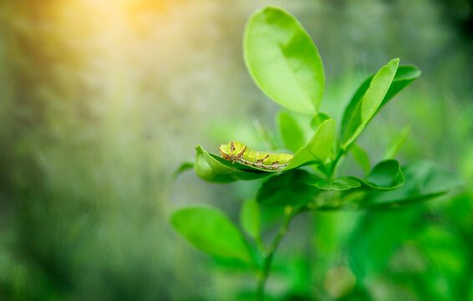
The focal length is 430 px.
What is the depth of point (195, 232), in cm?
26.3
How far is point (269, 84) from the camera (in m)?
0.214
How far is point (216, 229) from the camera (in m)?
0.267
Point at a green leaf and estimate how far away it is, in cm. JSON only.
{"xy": [283, 60], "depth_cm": 21.2}
